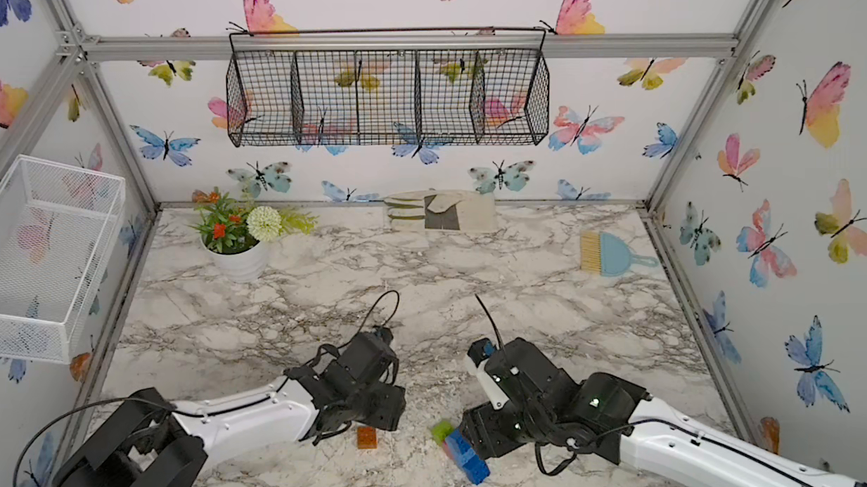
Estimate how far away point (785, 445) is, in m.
0.896
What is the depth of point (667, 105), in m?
1.061
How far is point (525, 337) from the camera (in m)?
1.011
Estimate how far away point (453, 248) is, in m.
1.160
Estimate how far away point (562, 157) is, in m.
1.176
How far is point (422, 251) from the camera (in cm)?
115.3
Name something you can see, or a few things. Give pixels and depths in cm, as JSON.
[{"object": "black wire basket", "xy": [300, 86], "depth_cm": 99.4}, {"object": "white mesh basket", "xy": [38, 249], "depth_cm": 89.4}, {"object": "white flower pot plant", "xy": [235, 233], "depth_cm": 98.7}]
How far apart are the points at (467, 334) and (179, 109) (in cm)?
72.4
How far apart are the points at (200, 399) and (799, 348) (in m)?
0.994
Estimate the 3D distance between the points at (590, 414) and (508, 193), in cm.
78.3
